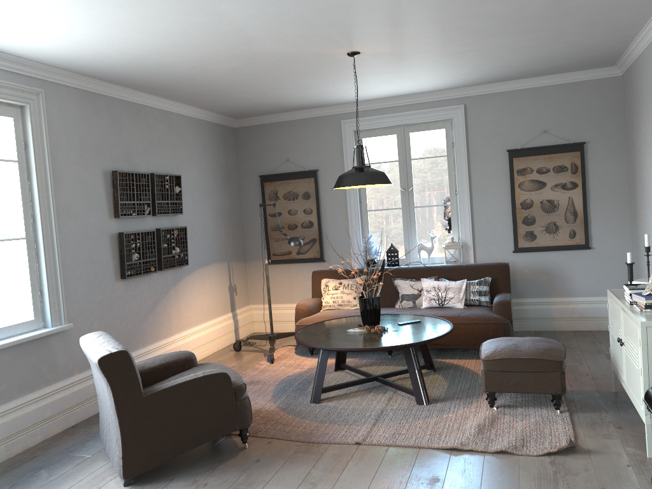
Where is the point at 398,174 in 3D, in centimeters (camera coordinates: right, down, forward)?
(85, -79, 667)

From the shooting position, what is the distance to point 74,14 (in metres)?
3.30

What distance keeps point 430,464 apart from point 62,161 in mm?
3492

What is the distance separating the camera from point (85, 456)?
12.2ft

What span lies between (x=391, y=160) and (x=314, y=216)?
1.15m

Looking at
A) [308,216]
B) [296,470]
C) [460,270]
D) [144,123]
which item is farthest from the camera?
[308,216]

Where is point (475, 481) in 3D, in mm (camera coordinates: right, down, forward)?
(788, 1272, 2982)

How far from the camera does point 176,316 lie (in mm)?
5783

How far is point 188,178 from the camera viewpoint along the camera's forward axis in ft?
20.2

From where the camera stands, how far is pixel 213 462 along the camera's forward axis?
11.4ft

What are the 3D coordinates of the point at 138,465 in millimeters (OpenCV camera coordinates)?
(-1074, 1284, 3233)

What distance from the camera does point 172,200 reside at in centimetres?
572

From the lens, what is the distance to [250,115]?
6.96m

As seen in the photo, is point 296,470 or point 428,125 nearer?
point 296,470

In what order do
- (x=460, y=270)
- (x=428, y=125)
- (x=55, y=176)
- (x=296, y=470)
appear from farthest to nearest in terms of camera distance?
(x=428, y=125) > (x=460, y=270) > (x=55, y=176) > (x=296, y=470)

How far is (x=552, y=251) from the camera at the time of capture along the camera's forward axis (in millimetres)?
6148

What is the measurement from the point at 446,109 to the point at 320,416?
3.85 m

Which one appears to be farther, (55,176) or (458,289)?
(458,289)

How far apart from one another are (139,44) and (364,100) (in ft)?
10.5

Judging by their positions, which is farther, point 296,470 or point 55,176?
point 55,176

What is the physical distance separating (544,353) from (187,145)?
4.20m

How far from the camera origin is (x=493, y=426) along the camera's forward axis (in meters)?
3.65

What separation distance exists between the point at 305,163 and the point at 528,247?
2.79m
